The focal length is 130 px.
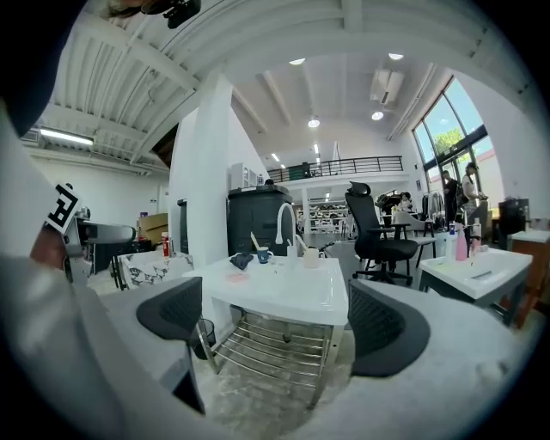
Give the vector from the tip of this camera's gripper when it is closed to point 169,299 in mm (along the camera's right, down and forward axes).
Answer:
(-42, -14, -61)

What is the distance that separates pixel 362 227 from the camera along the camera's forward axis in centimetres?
113.8

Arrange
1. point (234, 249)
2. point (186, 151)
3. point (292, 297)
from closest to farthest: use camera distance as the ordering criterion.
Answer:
point (292, 297) < point (234, 249) < point (186, 151)

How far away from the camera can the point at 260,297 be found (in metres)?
0.393

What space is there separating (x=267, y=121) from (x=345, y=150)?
3.872 metres

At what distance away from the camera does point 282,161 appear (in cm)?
639.4

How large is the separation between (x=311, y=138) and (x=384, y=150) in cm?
344.0

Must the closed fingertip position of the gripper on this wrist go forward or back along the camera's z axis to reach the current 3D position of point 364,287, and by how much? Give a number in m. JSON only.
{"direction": "back", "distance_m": 0.047}

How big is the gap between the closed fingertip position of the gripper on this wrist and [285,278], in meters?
0.530

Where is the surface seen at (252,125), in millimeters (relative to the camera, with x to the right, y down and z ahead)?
(-1017, -4376, 5438)

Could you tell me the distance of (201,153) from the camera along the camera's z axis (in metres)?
0.865

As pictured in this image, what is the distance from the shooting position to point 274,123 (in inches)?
213.04

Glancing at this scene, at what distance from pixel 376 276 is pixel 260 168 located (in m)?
3.507

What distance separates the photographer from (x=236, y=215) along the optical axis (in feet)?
3.573

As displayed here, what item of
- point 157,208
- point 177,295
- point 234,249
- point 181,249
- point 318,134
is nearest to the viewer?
point 177,295

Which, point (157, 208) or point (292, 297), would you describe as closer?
point (292, 297)

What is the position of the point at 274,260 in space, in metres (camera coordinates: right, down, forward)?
(0.007, 0.277, 0.800)

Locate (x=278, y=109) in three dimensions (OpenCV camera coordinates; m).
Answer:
(0.232, -4.626, 4.642)

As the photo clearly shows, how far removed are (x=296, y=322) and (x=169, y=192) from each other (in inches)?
71.85

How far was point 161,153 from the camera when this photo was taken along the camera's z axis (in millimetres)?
2204

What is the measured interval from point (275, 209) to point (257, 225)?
19.5 centimetres

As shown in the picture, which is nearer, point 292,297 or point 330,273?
point 292,297

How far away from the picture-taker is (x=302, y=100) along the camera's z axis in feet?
13.211

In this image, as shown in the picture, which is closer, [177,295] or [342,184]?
[177,295]

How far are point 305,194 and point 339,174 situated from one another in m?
1.770

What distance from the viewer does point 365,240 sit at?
1.115 m

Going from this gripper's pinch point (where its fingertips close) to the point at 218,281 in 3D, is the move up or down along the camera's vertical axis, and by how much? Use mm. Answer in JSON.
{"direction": "down", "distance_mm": 237}
